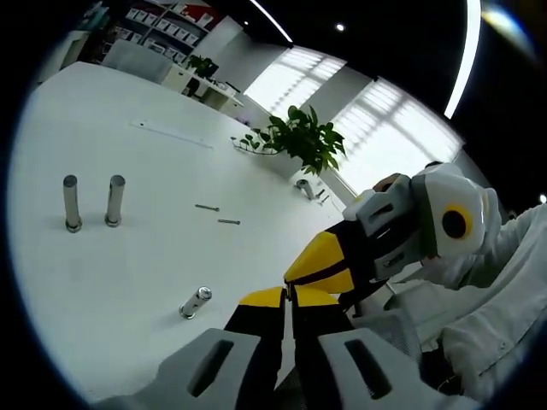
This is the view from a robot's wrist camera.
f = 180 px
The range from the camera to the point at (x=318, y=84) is two hundred seventy-five centimetres.
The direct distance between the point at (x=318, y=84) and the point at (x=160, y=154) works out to three hundred thirty-nine centimetres.
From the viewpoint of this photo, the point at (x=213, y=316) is eighteen centimetres away.
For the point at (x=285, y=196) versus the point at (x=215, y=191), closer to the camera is the point at (x=215, y=191).
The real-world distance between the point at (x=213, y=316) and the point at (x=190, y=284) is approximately five centimetres.
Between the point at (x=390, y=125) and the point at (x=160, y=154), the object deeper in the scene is the point at (x=390, y=125).
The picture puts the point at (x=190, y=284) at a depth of nineteen centimetres.
